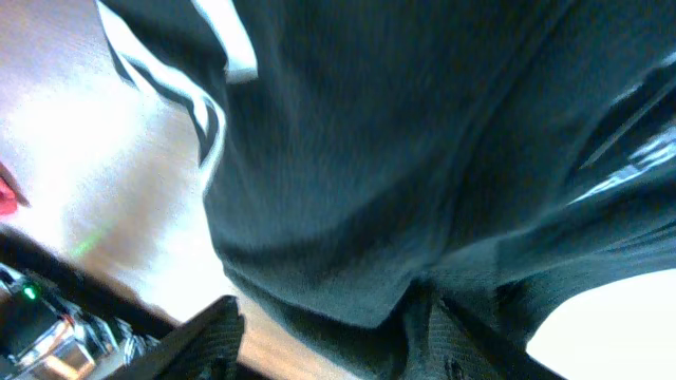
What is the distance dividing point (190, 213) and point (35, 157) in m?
0.16

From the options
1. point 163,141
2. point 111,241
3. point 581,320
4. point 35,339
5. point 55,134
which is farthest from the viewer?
point 35,339

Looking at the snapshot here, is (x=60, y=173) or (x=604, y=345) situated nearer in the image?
(x=604, y=345)

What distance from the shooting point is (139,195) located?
252 millimetres

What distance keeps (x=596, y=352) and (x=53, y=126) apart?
367 mm

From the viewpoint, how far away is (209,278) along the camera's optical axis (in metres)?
0.28

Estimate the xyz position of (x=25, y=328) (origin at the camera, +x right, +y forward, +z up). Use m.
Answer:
(-0.333, 0.366, -0.151)

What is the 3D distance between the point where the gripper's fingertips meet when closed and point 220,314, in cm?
3.1

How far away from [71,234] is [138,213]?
0.456ft

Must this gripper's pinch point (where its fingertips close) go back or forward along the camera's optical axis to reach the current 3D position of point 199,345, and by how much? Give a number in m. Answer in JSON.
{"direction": "back", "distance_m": 0.027}

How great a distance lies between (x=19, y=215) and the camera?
369 mm

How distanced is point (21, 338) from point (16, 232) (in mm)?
123

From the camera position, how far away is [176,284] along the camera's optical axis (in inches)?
12.36

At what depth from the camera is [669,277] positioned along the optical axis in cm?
13.6

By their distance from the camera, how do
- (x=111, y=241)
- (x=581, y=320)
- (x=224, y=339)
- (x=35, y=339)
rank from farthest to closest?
(x=35, y=339), (x=111, y=241), (x=581, y=320), (x=224, y=339)

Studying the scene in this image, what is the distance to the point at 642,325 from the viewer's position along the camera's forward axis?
153 millimetres

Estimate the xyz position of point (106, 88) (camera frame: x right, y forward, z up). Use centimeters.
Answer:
(-13.5, 20.0, 5.9)

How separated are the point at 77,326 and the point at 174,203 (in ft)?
0.99

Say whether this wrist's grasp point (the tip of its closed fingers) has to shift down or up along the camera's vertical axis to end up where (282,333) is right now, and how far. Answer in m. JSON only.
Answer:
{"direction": "down", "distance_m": 0.086}

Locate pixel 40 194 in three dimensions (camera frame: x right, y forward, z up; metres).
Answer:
(-0.276, 0.318, -0.005)

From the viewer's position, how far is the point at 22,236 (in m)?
0.40

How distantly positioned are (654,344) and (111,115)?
31.5cm

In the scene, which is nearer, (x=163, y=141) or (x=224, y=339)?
(x=224, y=339)

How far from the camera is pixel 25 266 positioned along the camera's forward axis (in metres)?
0.41

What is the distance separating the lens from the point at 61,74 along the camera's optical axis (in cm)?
20.9

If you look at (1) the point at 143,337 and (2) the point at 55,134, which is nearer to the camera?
(2) the point at 55,134

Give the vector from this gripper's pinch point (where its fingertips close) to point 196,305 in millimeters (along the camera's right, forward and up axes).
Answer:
(-130, 228, -76)
